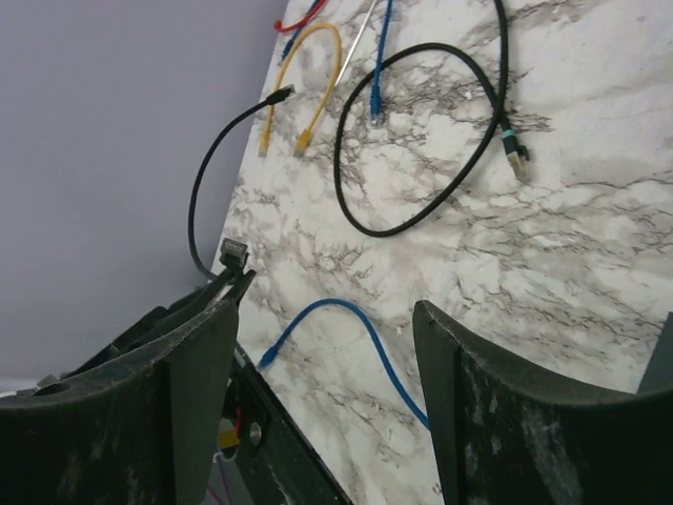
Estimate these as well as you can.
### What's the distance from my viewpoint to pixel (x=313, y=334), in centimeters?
~49.5 centimeters

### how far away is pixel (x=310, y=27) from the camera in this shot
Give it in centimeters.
~60.9 centimeters

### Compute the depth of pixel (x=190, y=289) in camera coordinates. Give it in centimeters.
~82.9 centimeters

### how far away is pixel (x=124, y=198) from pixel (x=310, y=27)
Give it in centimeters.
~41.8 centimeters

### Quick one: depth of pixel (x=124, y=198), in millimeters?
~707 millimeters

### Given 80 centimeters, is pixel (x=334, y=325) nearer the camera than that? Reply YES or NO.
YES

